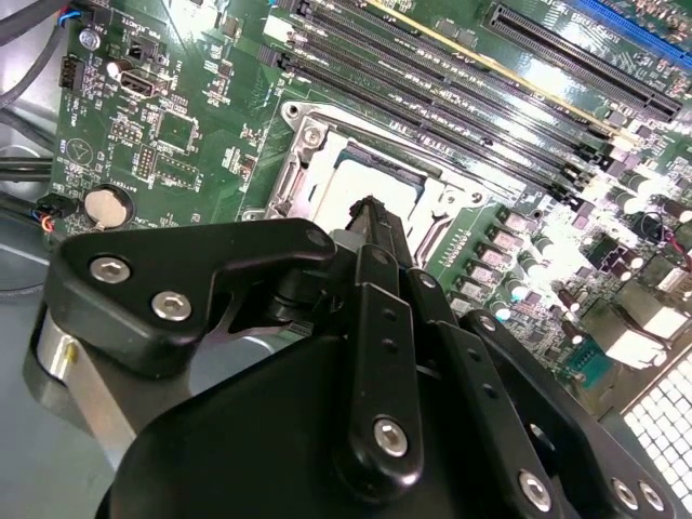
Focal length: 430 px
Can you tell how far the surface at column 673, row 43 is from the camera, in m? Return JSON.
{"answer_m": 0.169}
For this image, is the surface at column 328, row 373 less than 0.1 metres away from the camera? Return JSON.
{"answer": true}
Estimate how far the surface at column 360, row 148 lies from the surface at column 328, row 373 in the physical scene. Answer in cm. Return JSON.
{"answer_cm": 13.1}
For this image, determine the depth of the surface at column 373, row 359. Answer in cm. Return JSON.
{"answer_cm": 7.9}
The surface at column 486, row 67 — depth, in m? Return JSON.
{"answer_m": 0.178}
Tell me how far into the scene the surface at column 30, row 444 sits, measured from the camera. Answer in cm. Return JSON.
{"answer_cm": 14.8}
